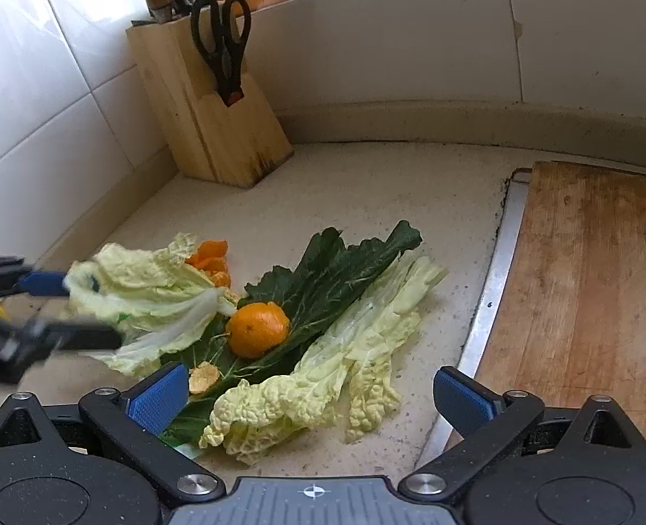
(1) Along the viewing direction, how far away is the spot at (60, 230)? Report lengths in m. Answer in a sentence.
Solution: The camera is separated from the spot at (60, 230) by 0.398 m.
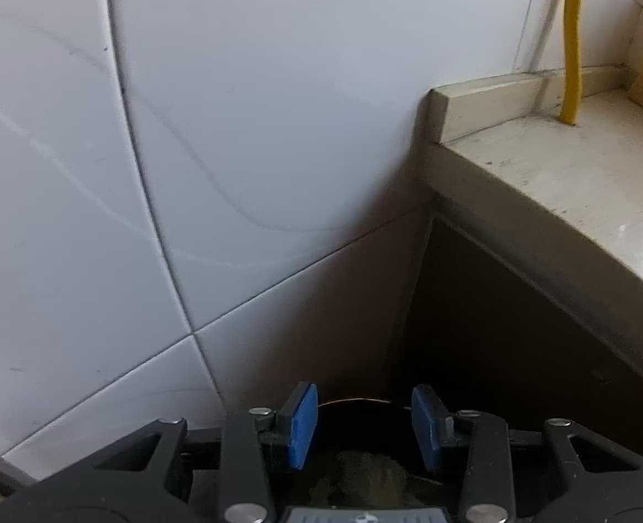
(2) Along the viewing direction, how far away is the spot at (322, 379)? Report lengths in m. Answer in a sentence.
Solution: The camera is separated from the spot at (322, 379) by 0.419 m.
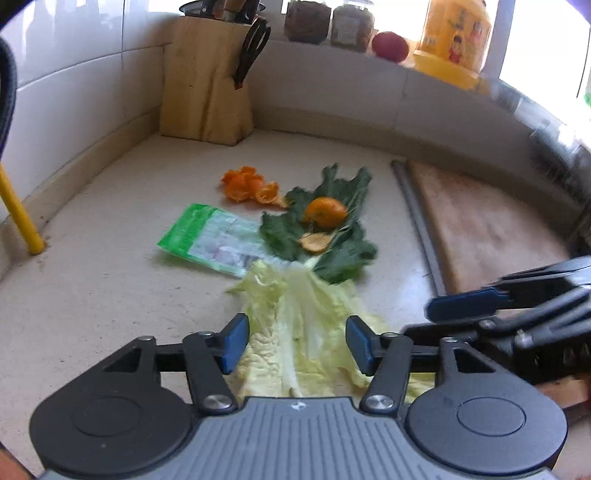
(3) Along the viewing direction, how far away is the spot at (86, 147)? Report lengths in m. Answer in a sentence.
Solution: The camera is separated from the spot at (86, 147) by 0.284 m.
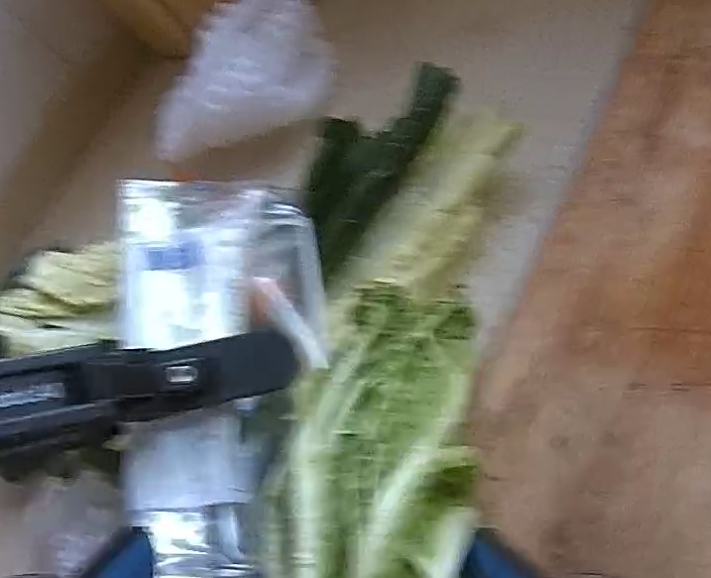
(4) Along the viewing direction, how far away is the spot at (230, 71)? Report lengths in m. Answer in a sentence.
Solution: The camera is separated from the spot at (230, 71) by 0.355 m.
